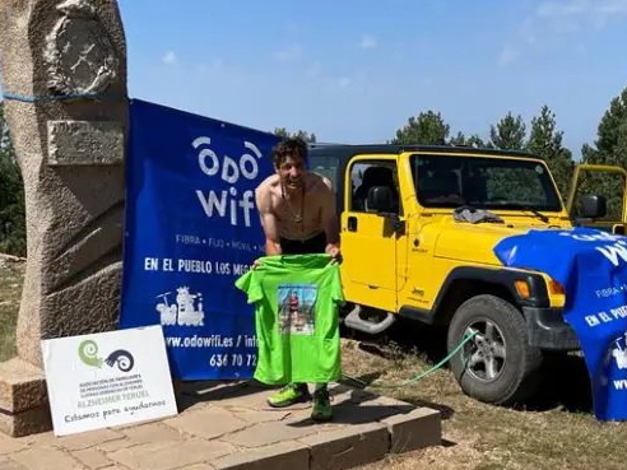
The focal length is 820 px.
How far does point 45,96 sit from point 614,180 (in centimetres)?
2117

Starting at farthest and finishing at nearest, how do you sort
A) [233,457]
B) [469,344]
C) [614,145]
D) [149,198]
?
[614,145]
[469,344]
[149,198]
[233,457]

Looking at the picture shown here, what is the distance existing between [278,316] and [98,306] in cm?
105

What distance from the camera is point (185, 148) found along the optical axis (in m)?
5.10

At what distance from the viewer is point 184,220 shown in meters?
5.08

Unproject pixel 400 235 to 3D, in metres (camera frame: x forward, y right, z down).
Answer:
(6.74, 0.70, 0.00)

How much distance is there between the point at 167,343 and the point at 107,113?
1.45 meters

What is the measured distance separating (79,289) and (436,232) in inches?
115

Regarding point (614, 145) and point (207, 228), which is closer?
point (207, 228)

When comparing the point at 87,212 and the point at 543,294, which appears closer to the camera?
the point at 87,212

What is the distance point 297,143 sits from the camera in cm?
463

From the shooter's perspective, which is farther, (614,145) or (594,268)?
(614,145)

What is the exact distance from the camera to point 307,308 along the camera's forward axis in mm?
4655

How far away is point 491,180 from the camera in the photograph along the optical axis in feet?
23.5

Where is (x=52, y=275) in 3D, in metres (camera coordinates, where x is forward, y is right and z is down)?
(4.49, -1.46, 0.23)

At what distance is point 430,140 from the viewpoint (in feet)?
68.0

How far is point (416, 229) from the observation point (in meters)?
6.59

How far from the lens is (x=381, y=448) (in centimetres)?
464

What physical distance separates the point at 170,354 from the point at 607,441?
2676 millimetres

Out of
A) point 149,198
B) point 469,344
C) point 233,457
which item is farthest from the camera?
point 469,344

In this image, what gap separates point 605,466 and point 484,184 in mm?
2988

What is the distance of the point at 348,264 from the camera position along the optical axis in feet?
24.1

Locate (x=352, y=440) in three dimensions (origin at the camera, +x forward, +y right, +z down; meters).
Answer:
(4.50, 0.20, 1.11)
